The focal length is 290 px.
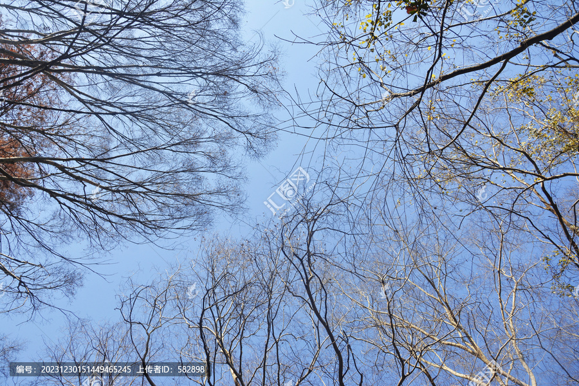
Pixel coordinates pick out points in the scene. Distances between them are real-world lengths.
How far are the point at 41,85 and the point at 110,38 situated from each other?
4.38 m

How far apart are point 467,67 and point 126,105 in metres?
5.19

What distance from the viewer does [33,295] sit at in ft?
19.1

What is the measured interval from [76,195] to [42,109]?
88.3 inches

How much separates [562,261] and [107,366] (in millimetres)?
10115

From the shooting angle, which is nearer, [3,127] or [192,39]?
[192,39]

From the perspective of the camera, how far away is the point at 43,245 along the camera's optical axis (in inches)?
232

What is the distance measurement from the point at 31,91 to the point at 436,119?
7672 mm

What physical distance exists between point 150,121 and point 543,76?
7.71 meters

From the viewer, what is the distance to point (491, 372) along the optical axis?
6.22 m

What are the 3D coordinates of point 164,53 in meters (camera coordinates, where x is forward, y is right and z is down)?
(4.64, -1.99, -2.22)

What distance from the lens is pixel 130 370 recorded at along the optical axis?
22.2ft

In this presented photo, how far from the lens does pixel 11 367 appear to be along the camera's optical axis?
655 centimetres

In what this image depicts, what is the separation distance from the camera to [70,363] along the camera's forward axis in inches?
265

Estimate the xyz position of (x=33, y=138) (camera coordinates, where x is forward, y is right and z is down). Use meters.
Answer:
(5.93, -5.20, -1.11)

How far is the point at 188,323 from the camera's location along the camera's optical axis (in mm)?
6516

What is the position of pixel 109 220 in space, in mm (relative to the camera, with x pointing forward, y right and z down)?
(5711, -3534, 535)

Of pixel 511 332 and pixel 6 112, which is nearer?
pixel 6 112

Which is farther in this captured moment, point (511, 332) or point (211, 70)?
point (511, 332)

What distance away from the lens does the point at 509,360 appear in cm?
685

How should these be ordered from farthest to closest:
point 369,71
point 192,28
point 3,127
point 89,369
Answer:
point 89,369 → point 3,127 → point 192,28 → point 369,71

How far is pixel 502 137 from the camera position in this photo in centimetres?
658

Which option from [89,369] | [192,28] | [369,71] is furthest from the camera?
[89,369]
